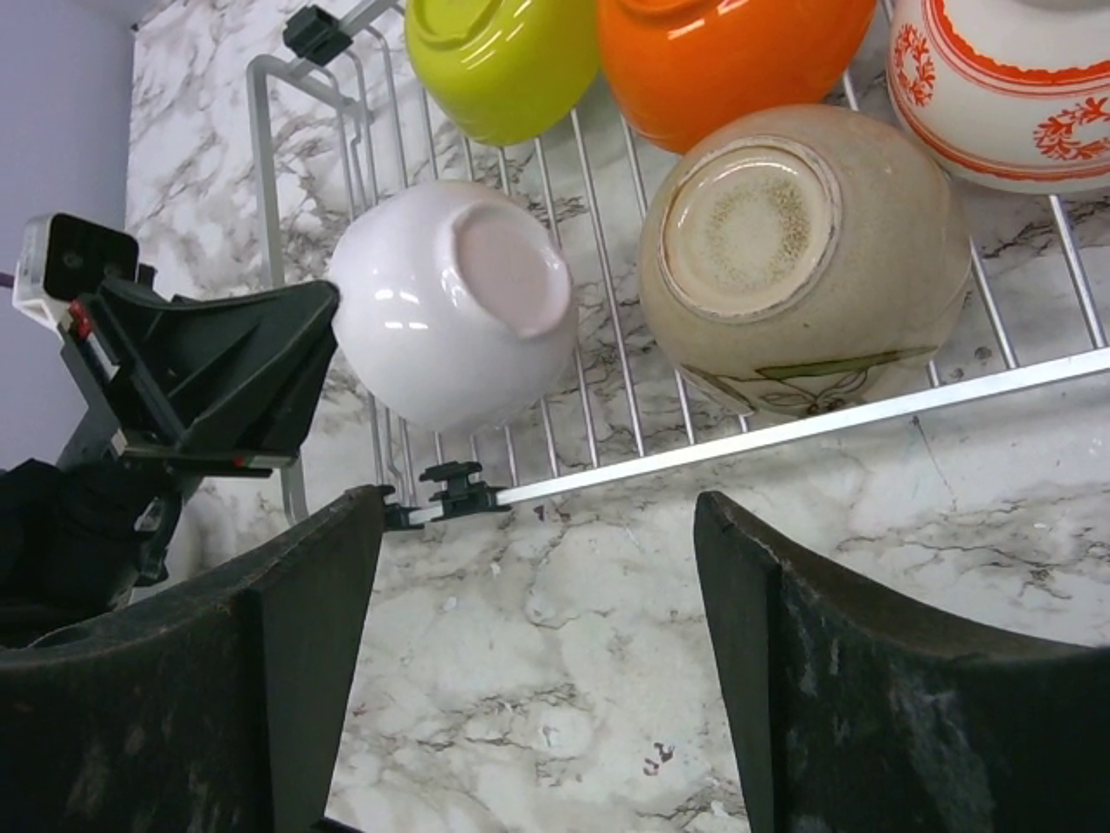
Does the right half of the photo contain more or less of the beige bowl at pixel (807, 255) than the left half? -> more
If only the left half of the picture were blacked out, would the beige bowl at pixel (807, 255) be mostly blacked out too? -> no
